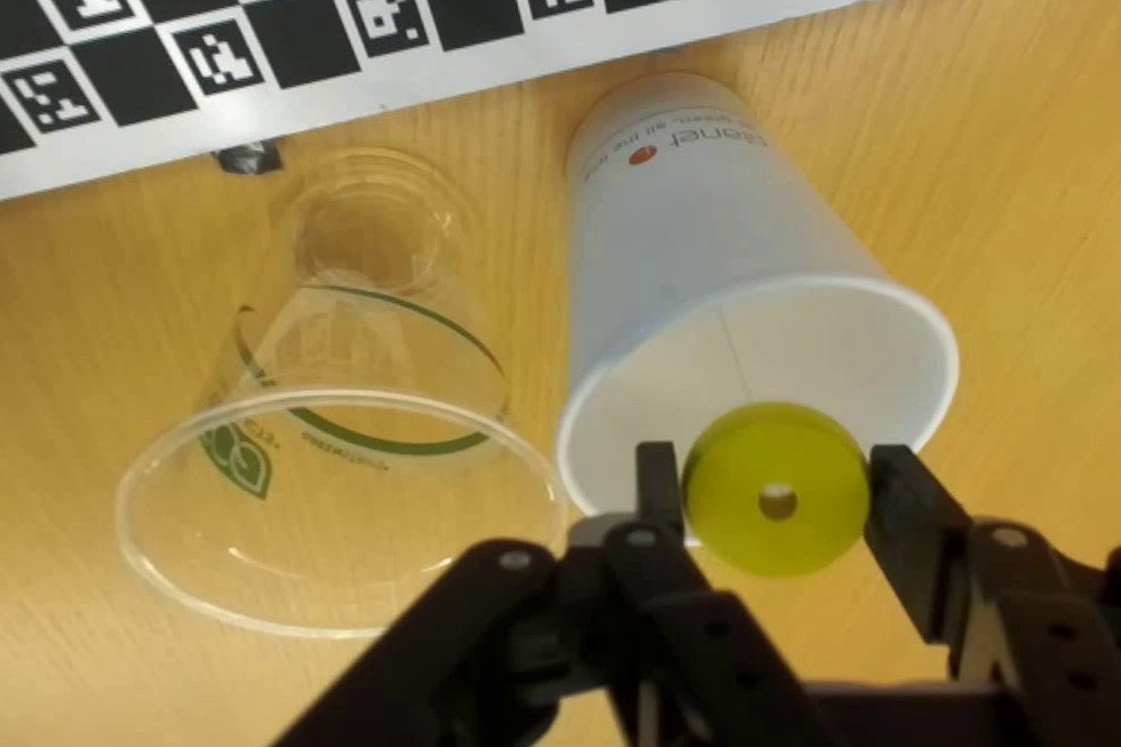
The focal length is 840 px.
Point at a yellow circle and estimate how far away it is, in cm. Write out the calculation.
Location: (777, 539)
Edges: (776, 402), (776, 578)
Size in the image = 578 - 402 = 176 px
Real size ~ 3.5 cm
Depth = focal length * real size / size in the image = 840 * 3.5 / 176 = 16.7 cm
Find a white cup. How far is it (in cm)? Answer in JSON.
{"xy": [677, 205], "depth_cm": 17.9}
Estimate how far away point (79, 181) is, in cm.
20.6
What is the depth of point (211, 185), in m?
0.234
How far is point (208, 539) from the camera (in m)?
0.199
